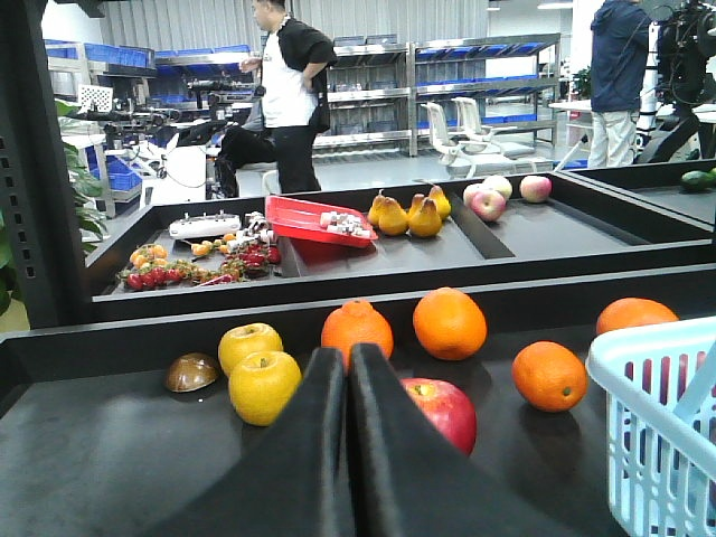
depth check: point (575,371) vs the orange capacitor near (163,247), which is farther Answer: not in the image
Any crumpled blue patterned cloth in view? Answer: nope
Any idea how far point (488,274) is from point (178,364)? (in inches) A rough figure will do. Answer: 19 inches
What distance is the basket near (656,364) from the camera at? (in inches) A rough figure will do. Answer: 18 inches
